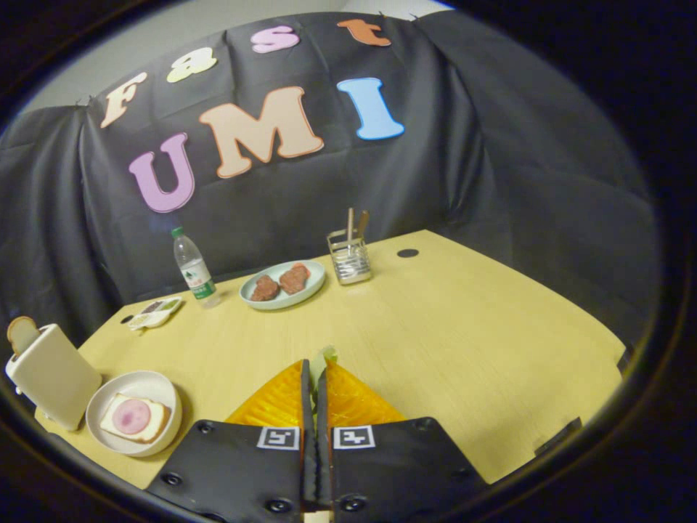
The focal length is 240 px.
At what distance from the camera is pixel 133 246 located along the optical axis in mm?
725

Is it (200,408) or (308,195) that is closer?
(200,408)

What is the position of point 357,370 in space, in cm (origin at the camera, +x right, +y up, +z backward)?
(1.6, -16.4, -28.6)

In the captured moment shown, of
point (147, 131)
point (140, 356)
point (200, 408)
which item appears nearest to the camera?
point (200, 408)

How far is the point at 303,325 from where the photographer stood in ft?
1.365

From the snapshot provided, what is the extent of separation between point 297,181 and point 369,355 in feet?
2.300

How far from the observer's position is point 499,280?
1.382 feet

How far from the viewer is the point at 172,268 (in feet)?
2.626

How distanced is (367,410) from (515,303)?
15.02 inches

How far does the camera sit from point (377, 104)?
2.315 feet

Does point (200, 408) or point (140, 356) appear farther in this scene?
point (140, 356)

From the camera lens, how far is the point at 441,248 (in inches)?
24.71

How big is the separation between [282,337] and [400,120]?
2.945ft

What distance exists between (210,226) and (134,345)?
0.574m

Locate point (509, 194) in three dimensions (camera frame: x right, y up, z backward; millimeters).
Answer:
(658, 312, -763)

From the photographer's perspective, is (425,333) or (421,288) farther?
(421,288)

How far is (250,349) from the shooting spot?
0.358 metres

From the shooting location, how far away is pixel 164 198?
0.717m

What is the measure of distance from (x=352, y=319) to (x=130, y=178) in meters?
1.113

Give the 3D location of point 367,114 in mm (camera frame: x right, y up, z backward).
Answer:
(92, 620, -718)

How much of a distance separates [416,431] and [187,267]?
60.8cm

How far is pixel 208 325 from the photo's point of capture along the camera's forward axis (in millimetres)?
453

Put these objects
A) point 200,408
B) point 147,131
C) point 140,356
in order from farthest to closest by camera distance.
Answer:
point 147,131 → point 140,356 → point 200,408
